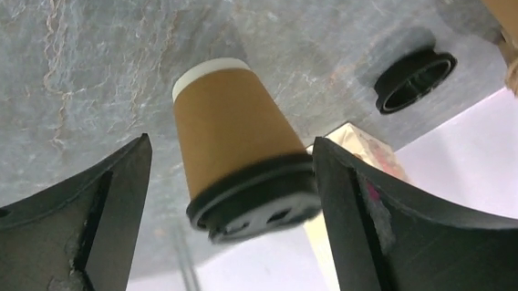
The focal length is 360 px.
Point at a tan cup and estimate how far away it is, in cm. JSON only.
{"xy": [243, 155], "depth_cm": 19.1}
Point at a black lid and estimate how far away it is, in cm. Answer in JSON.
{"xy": [270, 196], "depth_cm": 18.4}
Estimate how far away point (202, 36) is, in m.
0.221
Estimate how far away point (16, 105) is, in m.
0.210
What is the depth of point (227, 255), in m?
0.852
